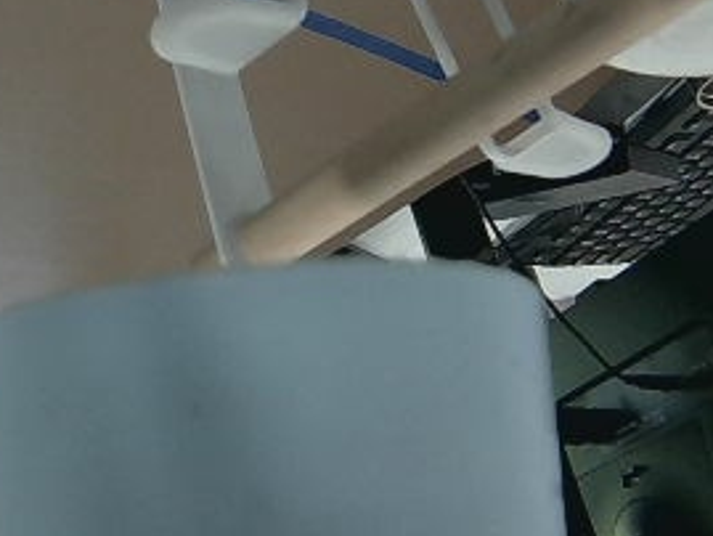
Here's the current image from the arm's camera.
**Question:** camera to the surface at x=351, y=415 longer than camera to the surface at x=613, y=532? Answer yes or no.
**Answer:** No.

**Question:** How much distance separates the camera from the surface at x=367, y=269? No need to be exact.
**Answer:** It's roughly 12 cm from the lens.

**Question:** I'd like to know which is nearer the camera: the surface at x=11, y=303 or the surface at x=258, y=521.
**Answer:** The surface at x=258, y=521, I think.

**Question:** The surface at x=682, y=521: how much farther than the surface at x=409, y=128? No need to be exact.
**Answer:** It's 47 cm farther away.

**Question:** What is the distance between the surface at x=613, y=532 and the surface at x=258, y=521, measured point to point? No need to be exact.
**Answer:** Close to 66 cm.

